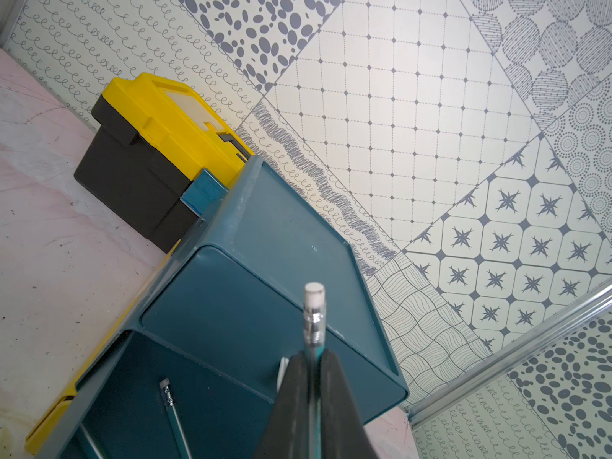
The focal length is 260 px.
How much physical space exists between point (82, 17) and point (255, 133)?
341 millimetres

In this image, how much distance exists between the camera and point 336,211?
54.9 cm

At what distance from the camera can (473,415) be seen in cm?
63.8

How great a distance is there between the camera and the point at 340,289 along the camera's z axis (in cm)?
23.8

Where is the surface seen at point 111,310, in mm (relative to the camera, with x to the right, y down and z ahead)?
(-225, 87, 307)

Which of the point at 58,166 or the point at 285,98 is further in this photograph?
the point at 285,98

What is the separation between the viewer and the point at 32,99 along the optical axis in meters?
0.417

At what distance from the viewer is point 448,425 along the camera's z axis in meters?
0.666

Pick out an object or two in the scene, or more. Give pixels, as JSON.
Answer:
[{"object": "grey pencil", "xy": [314, 314]}]

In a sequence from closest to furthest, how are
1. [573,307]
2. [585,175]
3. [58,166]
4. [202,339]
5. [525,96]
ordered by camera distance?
[202,339], [58,166], [525,96], [585,175], [573,307]

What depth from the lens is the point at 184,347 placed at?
0.164m

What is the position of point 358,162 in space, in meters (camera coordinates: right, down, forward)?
(0.107, -0.127, 0.513)

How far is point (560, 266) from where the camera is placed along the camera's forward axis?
22.69 inches

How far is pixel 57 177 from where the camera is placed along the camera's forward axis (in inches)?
14.32

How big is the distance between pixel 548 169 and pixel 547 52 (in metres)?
0.201

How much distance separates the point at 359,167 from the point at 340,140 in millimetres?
63

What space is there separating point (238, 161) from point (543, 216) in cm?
63.3

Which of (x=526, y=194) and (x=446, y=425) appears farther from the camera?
(x=446, y=425)
